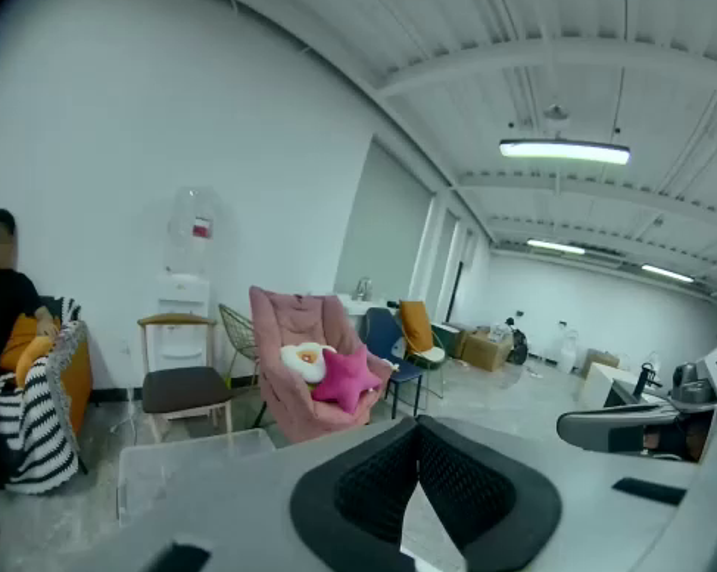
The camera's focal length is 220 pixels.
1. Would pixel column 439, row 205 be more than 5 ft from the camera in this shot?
Yes
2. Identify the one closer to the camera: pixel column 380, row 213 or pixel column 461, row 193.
pixel column 380, row 213
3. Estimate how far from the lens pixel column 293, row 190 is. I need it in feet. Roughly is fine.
6
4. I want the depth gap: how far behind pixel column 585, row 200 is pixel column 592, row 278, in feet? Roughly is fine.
4
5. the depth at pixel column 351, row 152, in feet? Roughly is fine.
6
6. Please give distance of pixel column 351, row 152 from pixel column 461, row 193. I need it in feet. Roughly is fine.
7
